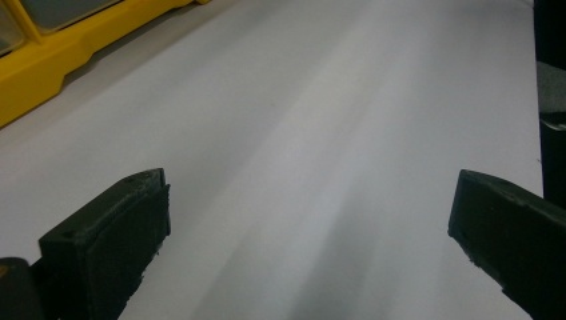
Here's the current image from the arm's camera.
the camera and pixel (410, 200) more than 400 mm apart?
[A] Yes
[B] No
[B]
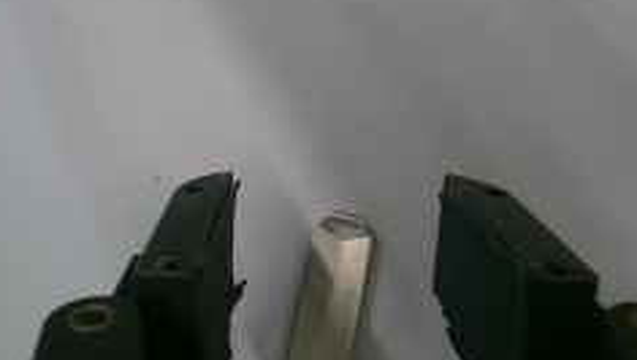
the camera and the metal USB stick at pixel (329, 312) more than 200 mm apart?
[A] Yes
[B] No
[B]
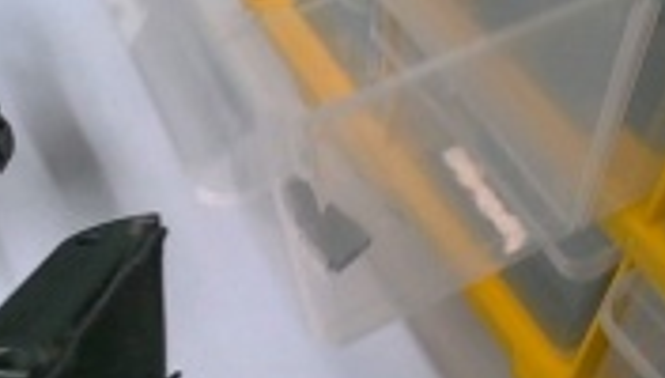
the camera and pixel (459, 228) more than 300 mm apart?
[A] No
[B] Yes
[A]
